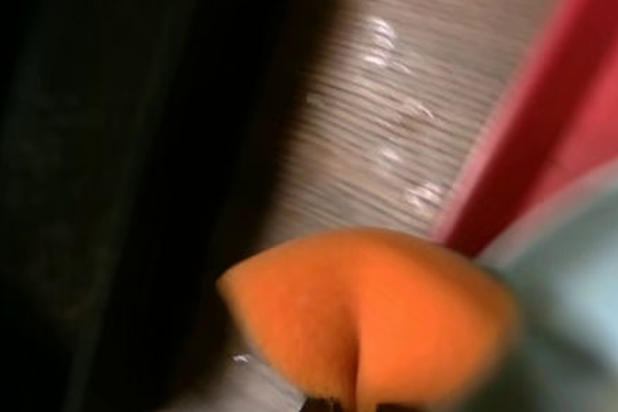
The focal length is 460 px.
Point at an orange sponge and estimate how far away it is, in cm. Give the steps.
Pixel: (376, 318)
Edges: (278, 368), (467, 261)
Span in pixels = √((467 - 278)² + (368 - 261)²) = 217 px
Physical span ≈ 4.3 cm
Depth = focal length · physical span / span in pixels = 460 · 4.3 / 217 = 9.1 cm
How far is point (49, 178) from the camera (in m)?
0.224
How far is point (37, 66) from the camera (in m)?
0.236
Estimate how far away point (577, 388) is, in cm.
11.0
